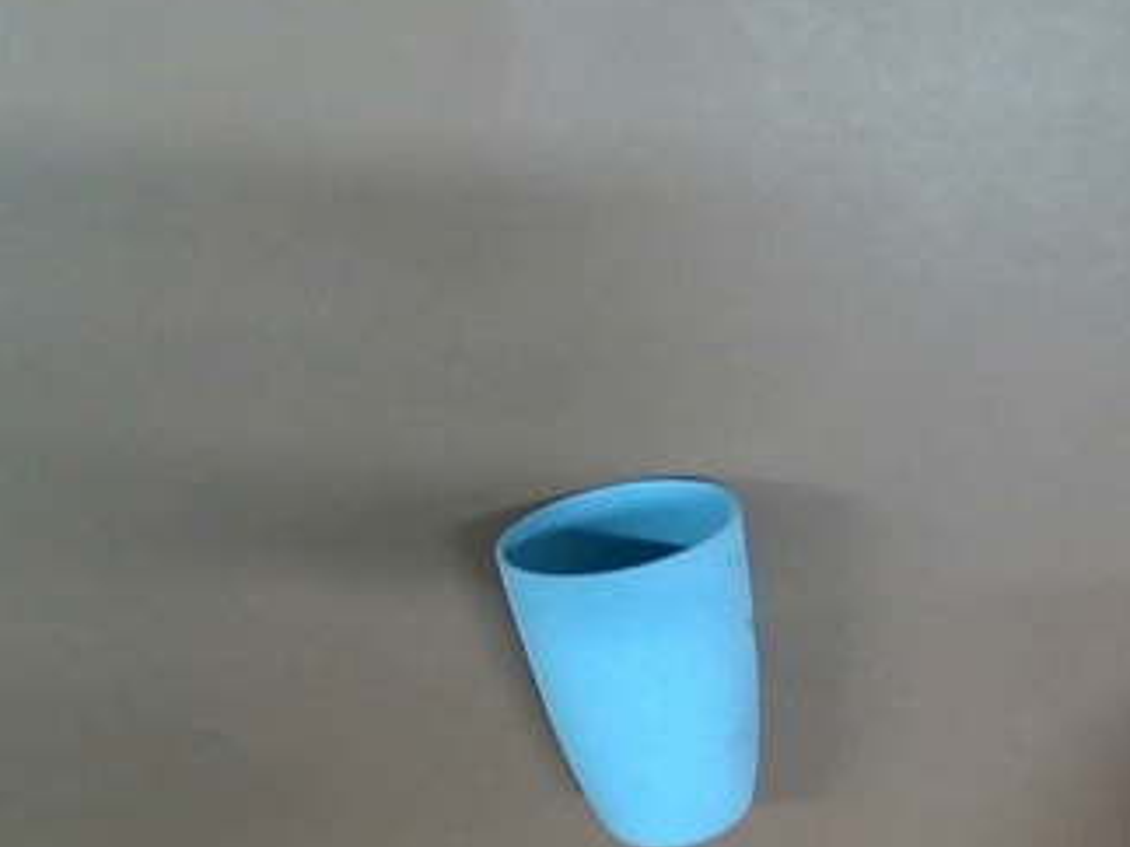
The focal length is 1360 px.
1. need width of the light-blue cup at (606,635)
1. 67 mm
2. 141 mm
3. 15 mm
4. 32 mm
1
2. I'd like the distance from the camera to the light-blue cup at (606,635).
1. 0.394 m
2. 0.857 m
1
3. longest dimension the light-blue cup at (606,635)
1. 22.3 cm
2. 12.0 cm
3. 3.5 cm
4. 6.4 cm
2
